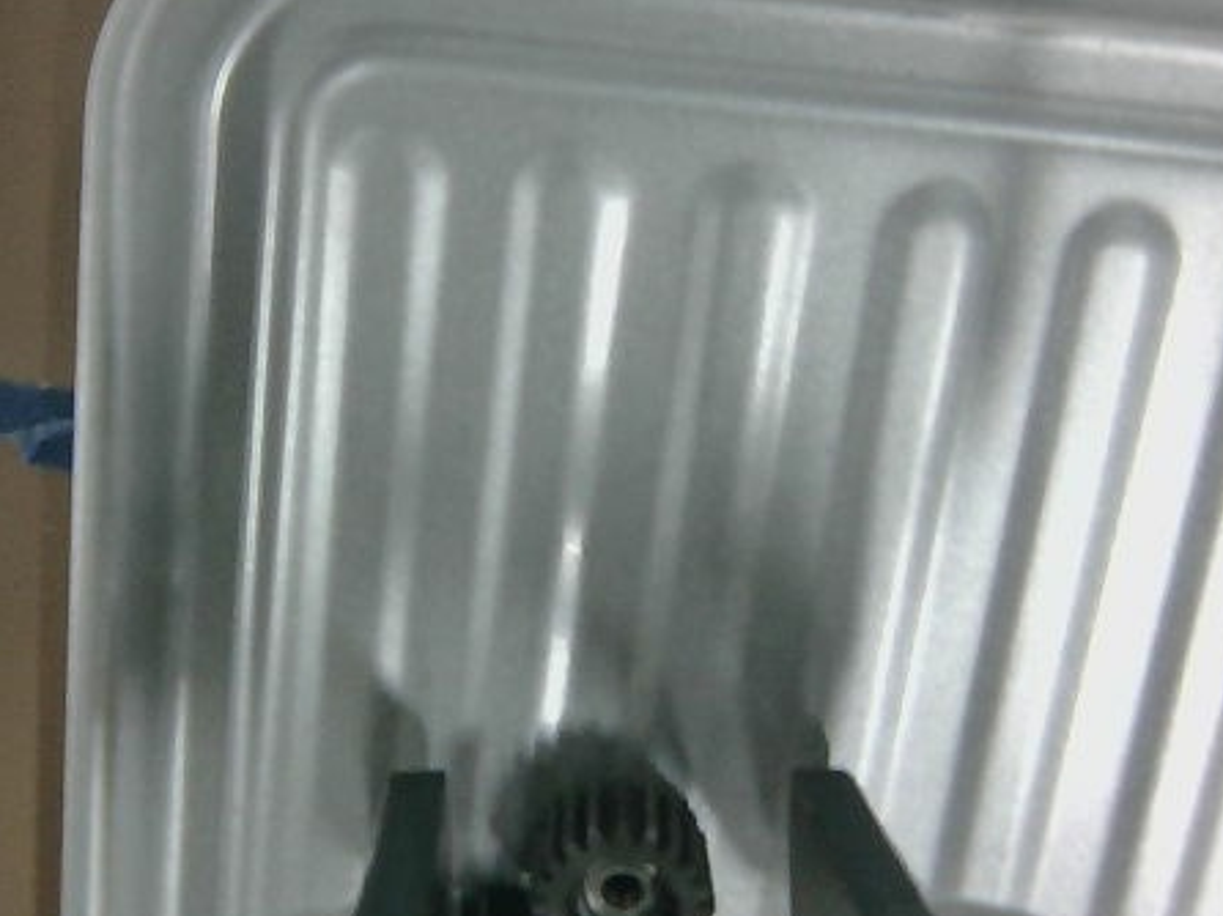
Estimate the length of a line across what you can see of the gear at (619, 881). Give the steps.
True size ≈ 2.0 cm
Edge pixels: (533, 900), (705, 863)
Apparent size = √((705 − 533)² + (900 − 863)²) = 176 px
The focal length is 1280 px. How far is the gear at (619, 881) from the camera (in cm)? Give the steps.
Depth = focal length × true size / apparent size = 1280 × 2.0 / 176 = 14.5 cm
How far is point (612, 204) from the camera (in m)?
0.142
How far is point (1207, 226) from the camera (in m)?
0.140
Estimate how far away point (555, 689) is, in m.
0.155
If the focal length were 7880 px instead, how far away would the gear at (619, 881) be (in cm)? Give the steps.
Depth = focal length × true size / apparent size = 7880 × 2.0 / 176 = 89.5 cm
